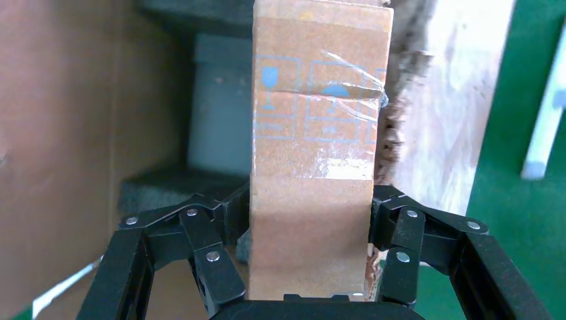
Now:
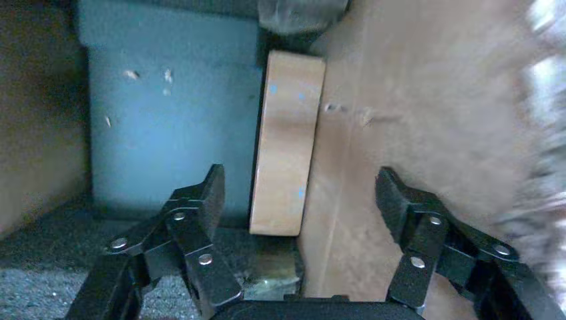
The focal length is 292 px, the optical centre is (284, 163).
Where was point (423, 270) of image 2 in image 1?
on the gripper
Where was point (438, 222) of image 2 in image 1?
on the gripper
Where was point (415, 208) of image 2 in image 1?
on the gripper
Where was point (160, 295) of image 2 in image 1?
hidden
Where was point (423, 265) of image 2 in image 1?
on the gripper
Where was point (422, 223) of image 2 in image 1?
on the gripper
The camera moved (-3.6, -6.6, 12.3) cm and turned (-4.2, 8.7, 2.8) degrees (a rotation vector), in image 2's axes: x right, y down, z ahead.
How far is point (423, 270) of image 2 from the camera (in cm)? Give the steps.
Same point in image 1: it moves with the camera, so can't triangulate
Estimated depth ≈ 8.3 cm
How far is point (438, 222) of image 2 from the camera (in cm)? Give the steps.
Same point in image 1: it moves with the camera, so can't triangulate
Estimated depth ≈ 10.6 cm
